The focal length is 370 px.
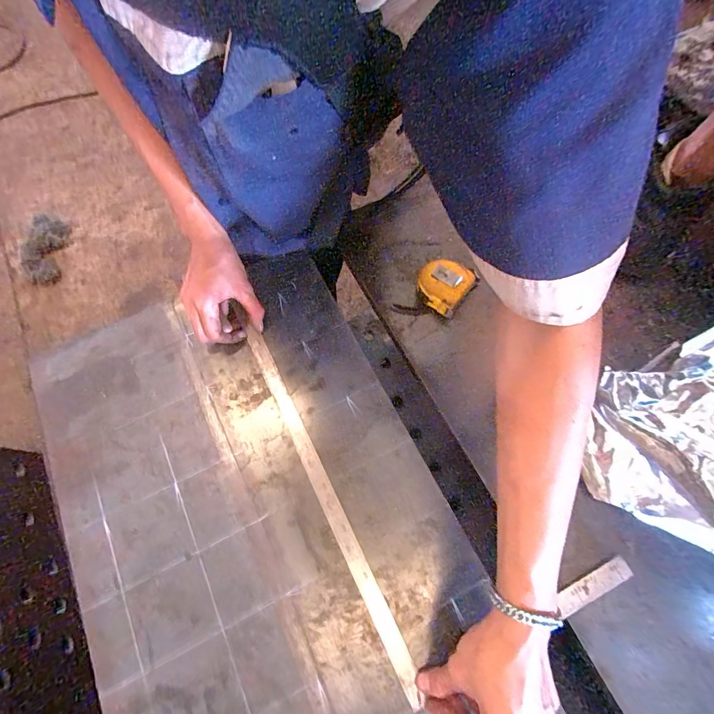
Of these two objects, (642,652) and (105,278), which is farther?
(105,278)

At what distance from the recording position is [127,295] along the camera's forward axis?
1375mm

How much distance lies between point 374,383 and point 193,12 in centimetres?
37.0

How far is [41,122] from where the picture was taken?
164.6cm

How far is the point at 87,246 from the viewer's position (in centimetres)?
145.4

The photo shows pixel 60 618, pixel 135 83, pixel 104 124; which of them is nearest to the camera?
pixel 135 83

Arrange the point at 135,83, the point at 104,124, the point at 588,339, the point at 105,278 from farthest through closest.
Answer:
the point at 104,124 > the point at 105,278 > the point at 135,83 > the point at 588,339

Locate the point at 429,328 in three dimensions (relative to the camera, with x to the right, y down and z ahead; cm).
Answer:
(9.6, -3.9, 50.6)

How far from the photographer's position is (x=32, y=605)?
623 mm

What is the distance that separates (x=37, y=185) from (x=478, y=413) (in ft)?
6.60

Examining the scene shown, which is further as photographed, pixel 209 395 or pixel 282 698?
pixel 209 395

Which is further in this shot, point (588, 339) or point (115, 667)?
point (115, 667)

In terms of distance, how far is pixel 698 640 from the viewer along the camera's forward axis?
396mm

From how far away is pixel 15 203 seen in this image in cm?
148.6

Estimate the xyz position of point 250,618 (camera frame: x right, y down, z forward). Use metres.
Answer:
(-0.111, 0.270, 0.384)

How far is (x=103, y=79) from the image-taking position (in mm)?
346

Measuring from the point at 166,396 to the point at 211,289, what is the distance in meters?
0.15

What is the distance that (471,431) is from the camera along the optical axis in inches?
17.97

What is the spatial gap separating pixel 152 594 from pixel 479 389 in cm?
43.2

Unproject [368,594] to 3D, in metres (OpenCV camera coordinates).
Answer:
(0.011, 0.246, 0.392)

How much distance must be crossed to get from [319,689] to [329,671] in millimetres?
17

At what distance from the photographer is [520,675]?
0.29 m

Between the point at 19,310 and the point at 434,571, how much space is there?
1672 millimetres
